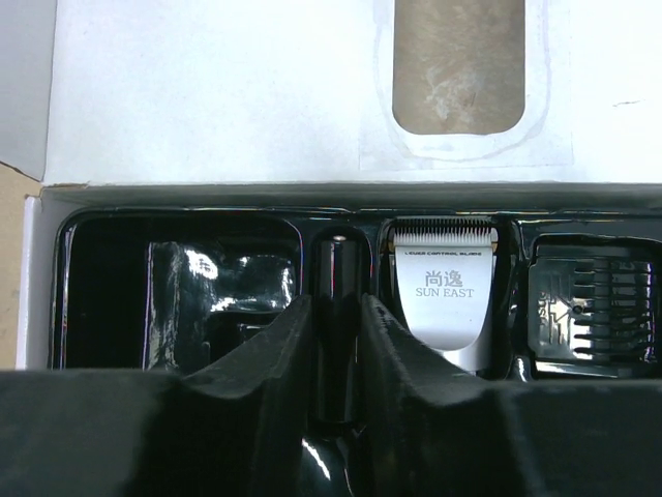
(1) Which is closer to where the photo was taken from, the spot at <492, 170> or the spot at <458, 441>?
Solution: The spot at <458, 441>
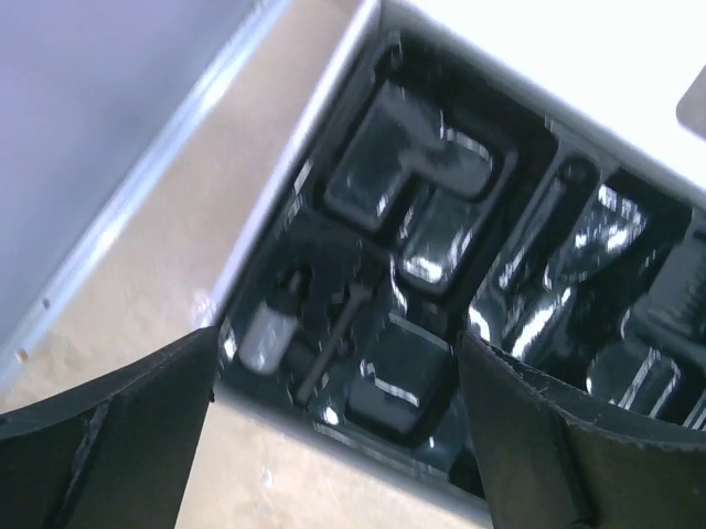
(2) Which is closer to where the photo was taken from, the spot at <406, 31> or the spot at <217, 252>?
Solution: The spot at <406, 31>
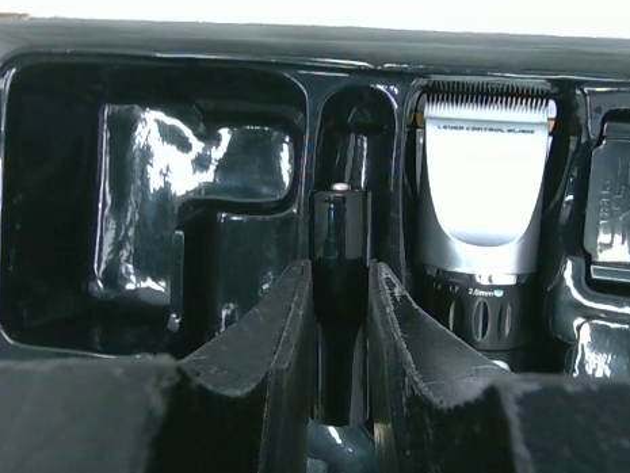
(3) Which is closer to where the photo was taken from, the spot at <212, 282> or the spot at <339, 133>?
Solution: The spot at <339, 133>
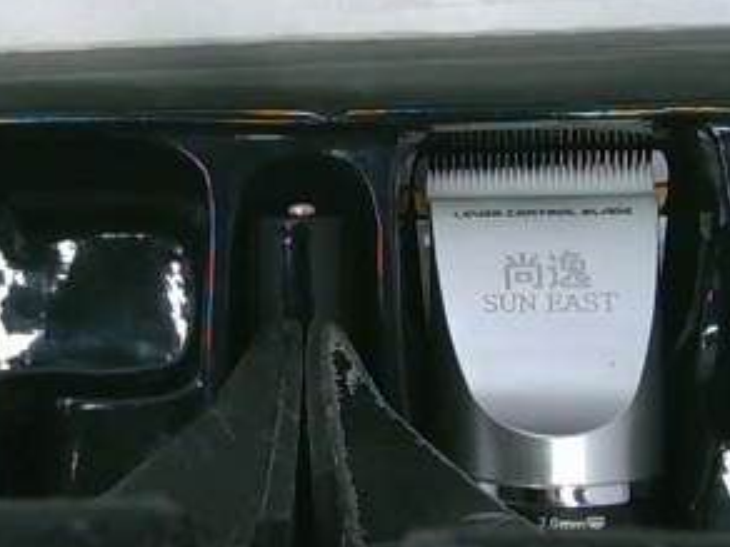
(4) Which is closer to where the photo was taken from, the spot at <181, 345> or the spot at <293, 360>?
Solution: The spot at <293, 360>
